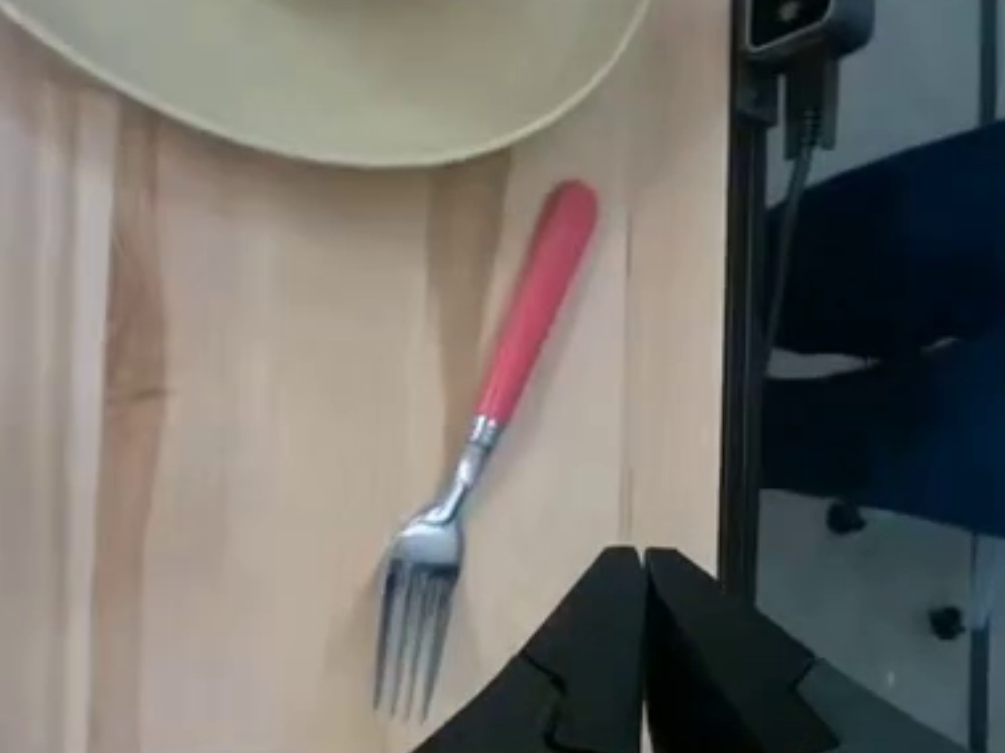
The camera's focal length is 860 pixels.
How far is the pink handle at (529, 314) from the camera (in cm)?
32.2
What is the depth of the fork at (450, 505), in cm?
30.1
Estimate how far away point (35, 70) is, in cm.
22.8
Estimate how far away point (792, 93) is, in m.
0.355
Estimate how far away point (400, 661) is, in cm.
28.5
